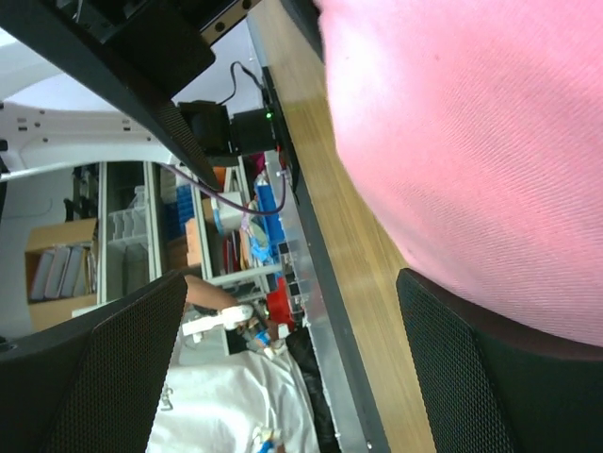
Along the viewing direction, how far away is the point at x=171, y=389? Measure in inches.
44.3 in
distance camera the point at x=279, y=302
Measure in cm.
119.4 cm
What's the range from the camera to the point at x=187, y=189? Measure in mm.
2641 mm
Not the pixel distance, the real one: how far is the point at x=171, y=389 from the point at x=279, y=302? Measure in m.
0.418 m
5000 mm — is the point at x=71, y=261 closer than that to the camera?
yes
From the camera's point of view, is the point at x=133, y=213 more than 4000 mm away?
no
